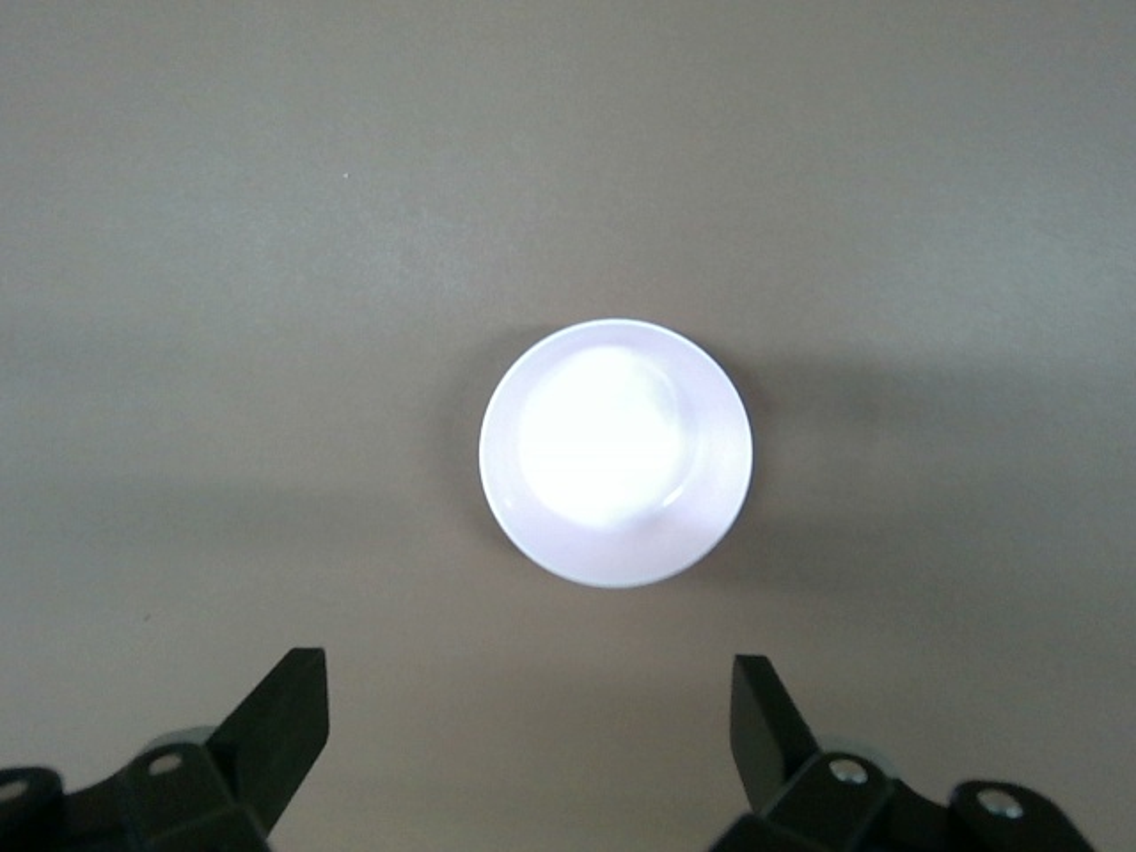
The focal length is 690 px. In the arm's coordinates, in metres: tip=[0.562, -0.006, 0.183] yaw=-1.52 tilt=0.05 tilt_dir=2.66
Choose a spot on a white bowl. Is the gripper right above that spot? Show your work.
White bowl: pixel (616, 442)
Where the gripper would land: (563, 509)
Offset right in the image ≈ 0.027 m
Offset up in the image ≈ 0.033 m
Image right, in the arm's axes = (cos(yaw), sin(yaw)) = (cos(-1.52), sin(-1.52)) = (0.051, -0.999)
Image up, in the arm's axes = (-sin(yaw), cos(yaw)) = (0.999, 0.051)
Move = offset right × image right + offset up × image up = 0.027 × (0.051, -0.999) + 0.033 × (0.999, 0.051) = (0.034, -0.025) m
Goal = tip + move = (0.562, -0.006) + (0.034, -0.025) = (0.596, -0.031) m
Distance to move = √(0.034² + (-0.025)²) = 0.042 m
Lined up (within 0.02 m)? 0.042 ≥ 0.02, so no
